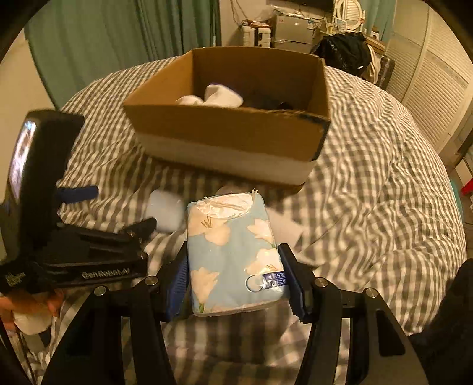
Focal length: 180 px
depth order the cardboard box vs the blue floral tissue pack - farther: The cardboard box.
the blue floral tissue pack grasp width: 2.0 in.
